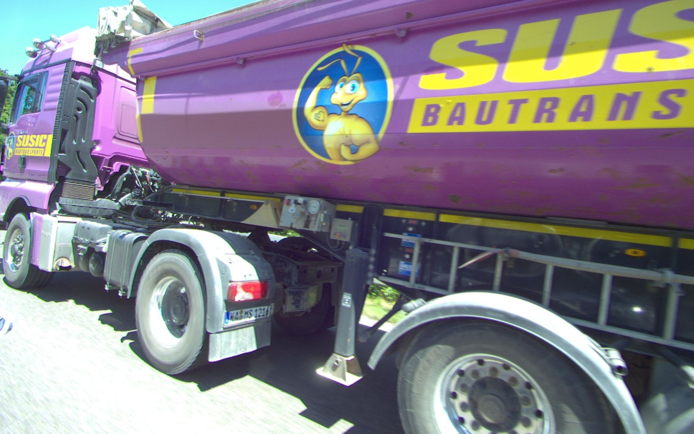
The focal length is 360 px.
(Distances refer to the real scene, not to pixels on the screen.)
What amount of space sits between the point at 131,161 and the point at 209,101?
2.28 metres

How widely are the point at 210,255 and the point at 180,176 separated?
8.84ft

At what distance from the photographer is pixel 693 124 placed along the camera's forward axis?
5.08ft

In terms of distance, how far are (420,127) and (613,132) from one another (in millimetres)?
961

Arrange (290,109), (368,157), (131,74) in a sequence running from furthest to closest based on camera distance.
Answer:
(131,74)
(290,109)
(368,157)

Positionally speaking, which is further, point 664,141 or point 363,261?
point 363,261

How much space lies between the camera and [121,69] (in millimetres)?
4377

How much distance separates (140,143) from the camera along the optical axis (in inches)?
183

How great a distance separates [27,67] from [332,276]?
5.29 m

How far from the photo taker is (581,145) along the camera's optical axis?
70.2 inches

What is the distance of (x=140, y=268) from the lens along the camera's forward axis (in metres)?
3.93

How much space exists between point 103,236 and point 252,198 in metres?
2.03

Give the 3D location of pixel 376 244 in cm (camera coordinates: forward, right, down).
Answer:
(275, 21, 13)

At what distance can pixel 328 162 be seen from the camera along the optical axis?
2.67 meters

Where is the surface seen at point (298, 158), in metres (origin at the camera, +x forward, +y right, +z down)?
(2.77, -0.39, -0.51)

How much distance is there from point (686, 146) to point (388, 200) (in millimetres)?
1687

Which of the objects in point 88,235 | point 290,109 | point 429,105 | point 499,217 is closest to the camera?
point 429,105

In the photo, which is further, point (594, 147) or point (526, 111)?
point (526, 111)

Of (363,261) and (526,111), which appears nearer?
(526,111)

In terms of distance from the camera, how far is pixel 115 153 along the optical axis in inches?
173

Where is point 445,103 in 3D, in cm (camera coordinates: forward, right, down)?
(207, 56, -69)

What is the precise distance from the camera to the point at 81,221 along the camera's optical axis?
4218 millimetres

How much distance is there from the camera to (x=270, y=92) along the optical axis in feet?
9.11
